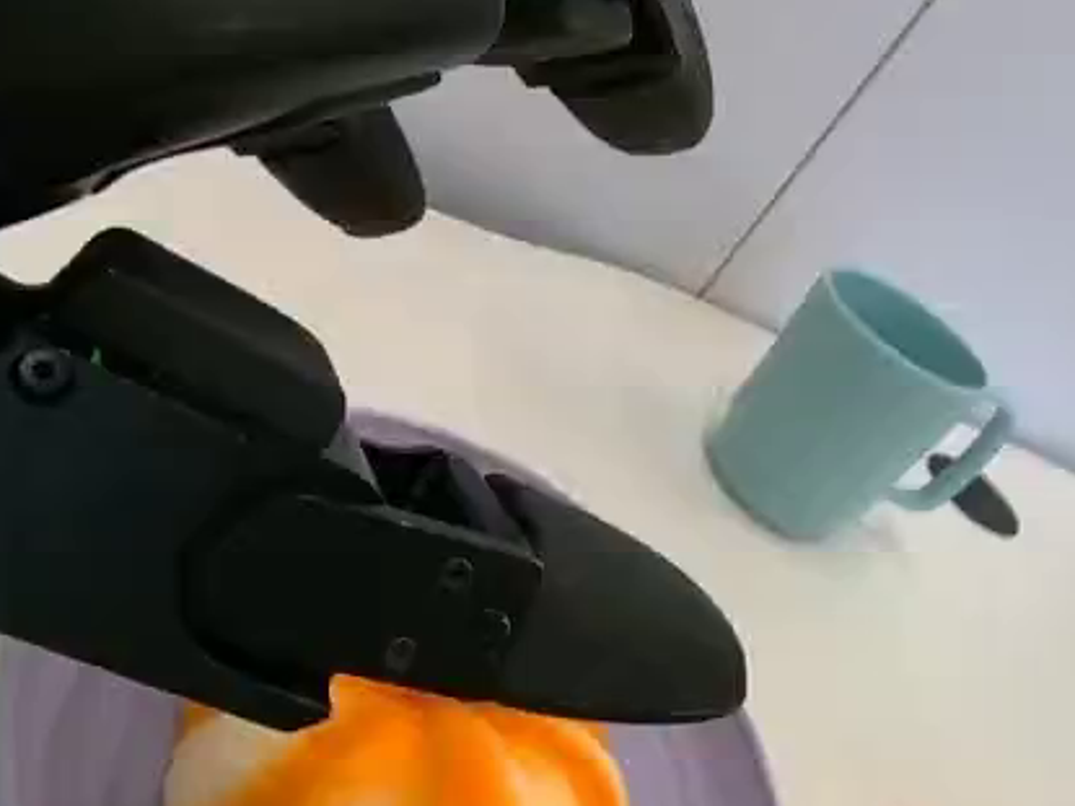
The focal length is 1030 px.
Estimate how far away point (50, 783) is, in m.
0.199
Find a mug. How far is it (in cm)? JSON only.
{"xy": [863, 382], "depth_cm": 37.6}
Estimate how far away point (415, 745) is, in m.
0.205
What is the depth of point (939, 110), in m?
0.490
